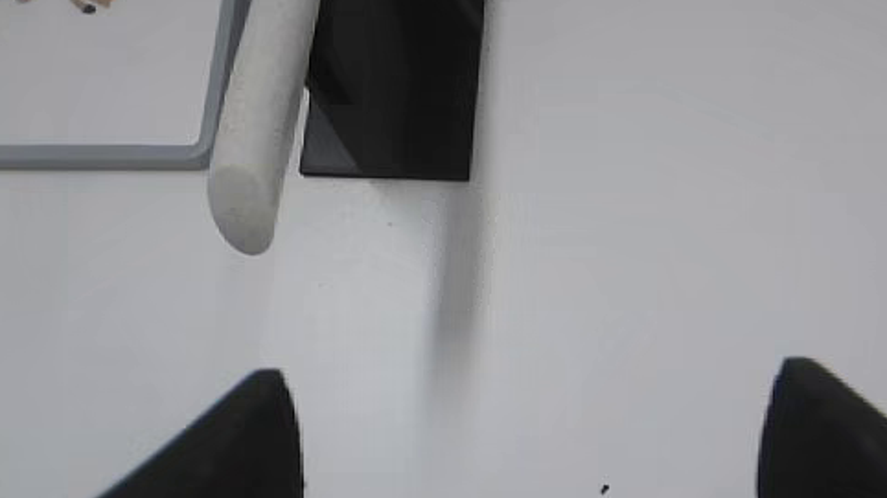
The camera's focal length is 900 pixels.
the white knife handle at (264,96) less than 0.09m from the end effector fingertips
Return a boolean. false
